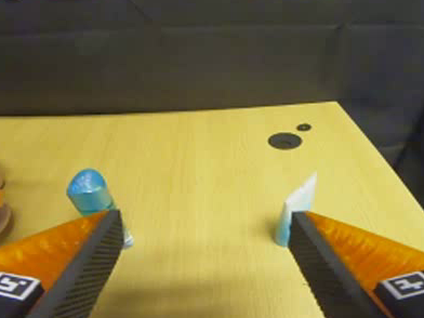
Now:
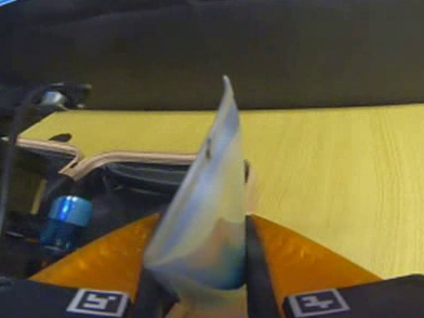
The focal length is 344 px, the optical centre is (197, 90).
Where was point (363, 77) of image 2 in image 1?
[88, 92]
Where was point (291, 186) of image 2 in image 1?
[23, 172]
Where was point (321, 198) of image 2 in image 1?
[39, 180]
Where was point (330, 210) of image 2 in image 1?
[41, 188]
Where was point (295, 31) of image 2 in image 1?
[31, 59]
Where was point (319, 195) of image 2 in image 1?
[38, 178]
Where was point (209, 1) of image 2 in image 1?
out of view
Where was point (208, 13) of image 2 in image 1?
out of view
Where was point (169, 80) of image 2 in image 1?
out of view
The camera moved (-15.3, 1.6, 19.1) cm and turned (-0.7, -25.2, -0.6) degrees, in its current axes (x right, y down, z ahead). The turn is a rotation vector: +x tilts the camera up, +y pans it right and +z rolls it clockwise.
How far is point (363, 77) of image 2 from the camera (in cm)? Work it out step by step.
Match in image 1: (88, 92)
Lens distortion: too large to triangulate
Estimated depth ~ 43.5 cm
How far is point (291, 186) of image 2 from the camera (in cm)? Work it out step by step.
Match in image 1: (23, 172)
Lens distortion: too large to triangulate
Estimated depth ~ 36.9 cm
